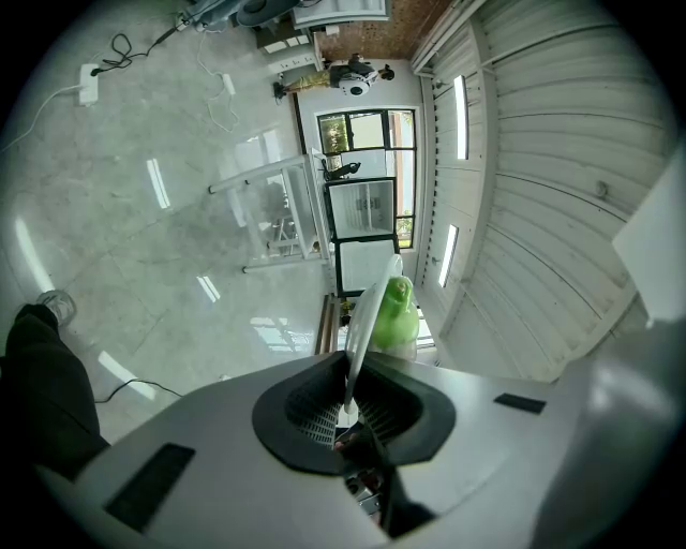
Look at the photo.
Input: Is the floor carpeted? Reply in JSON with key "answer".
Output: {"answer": "no"}
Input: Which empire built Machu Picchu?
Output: Machu Picchu was built by the Inca Empire.
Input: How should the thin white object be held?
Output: Gently, by its edge.
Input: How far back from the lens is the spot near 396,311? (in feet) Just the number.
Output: 0.3
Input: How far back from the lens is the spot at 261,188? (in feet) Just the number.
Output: 4.9
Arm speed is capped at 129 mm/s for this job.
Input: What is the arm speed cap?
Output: The arm speed is capped at 129 mm/s.
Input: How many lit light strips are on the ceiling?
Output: There are two lit light strips on the ceiling.
